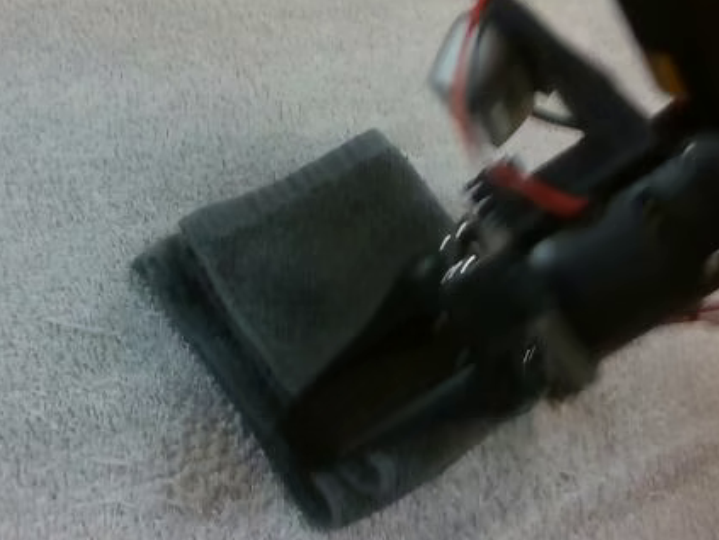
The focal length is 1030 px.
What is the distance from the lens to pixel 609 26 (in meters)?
0.662

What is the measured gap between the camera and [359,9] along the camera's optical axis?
0.552 metres

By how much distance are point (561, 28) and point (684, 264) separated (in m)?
0.377

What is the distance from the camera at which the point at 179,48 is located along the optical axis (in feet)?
1.554

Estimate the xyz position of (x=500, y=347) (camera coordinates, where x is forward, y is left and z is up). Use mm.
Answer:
(291, -40, -22)

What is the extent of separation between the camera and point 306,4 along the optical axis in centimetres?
53.4

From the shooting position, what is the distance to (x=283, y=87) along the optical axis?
1.618 ft

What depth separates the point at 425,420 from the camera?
0.318m

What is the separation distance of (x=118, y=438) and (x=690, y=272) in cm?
19.7

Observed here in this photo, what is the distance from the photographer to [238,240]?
0.385 metres

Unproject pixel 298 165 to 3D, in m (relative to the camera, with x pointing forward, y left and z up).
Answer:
(0.471, 0.028, 0.047)

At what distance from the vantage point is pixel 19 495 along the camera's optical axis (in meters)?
0.331

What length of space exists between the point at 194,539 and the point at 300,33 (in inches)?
10.60

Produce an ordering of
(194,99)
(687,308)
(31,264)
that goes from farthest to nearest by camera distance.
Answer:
(194,99) > (31,264) > (687,308)

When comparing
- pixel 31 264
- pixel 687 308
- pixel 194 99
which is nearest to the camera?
pixel 687 308

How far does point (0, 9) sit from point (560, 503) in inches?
12.31

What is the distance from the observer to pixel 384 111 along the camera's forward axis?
1.703 feet

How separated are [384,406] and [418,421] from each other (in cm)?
1.2

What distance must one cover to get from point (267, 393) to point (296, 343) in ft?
0.068

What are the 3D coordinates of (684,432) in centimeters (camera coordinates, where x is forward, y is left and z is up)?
(49.8, -15.5, -7.8)

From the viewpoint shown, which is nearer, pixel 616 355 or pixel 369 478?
pixel 369 478

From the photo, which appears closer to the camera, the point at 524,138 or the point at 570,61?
the point at 570,61

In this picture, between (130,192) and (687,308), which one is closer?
(687,308)
